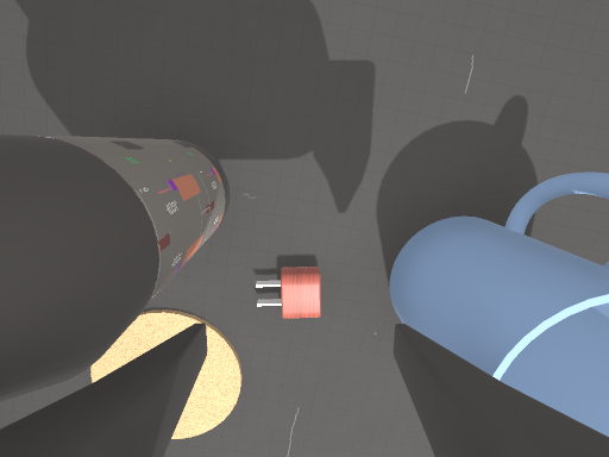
Q: how far away is the coaster @ [211, 382] from the camera in this shot
No need to be exact. Reply in plain English.
A: Seen from the camera, the coaster @ [211, 382] lies at a depth of 229mm.
Q: Please tell me the depth of the bottle @ [92, 243] as seen from the camera. No need to be exact. Reply in plain English.
A: The bottle @ [92, 243] is at a depth of 70mm.
Q: Depth reading at the spot at [208, 127]? No need to be exact. Reply in plain English.
A: Along the camera's viewing axis, the spot at [208, 127] is 192mm out.
Q: is the charger @ [296, 292] more distant from the lens than the mug @ [513, 301]
Yes or no?
A: yes
